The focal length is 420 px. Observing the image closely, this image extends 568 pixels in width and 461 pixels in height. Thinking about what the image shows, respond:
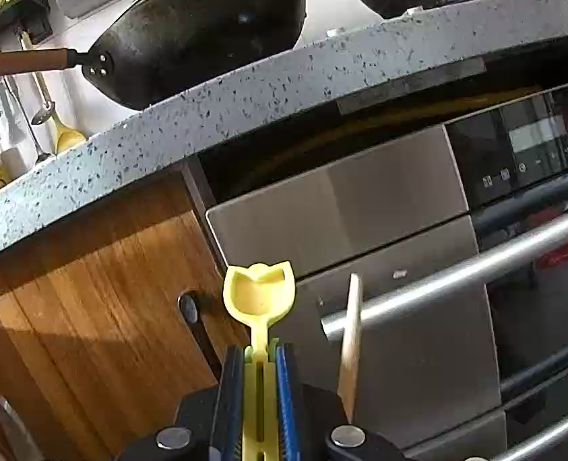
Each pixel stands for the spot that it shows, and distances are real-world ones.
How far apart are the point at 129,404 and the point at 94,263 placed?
13.5 centimetres

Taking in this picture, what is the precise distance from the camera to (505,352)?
0.35 metres

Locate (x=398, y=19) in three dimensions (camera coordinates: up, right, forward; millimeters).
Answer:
(151, 83, 261)

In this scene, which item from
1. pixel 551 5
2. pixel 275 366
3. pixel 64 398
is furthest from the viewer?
pixel 64 398

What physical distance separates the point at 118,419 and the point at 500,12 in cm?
48.3

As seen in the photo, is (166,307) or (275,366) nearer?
(275,366)

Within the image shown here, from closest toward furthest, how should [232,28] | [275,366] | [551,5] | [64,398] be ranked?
[275,366] → [551,5] → [64,398] → [232,28]

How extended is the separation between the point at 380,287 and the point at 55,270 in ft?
0.88

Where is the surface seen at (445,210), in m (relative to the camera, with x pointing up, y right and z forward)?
(0.018, 0.131, 0.318)

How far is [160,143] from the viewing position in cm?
26.7

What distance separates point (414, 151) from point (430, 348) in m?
0.17

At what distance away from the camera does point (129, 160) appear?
0.880ft

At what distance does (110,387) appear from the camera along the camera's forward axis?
330 millimetres

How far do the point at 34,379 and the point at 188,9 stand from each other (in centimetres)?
43.0

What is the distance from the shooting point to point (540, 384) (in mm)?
361

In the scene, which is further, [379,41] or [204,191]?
[204,191]

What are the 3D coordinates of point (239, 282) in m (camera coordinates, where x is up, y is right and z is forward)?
(-0.018, -0.015, 0.141)

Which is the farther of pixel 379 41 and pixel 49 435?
pixel 49 435

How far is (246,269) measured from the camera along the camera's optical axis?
142 millimetres

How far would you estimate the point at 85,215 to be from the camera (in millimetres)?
302

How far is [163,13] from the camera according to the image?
417 millimetres

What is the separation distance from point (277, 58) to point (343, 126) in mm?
151

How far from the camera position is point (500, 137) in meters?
0.31
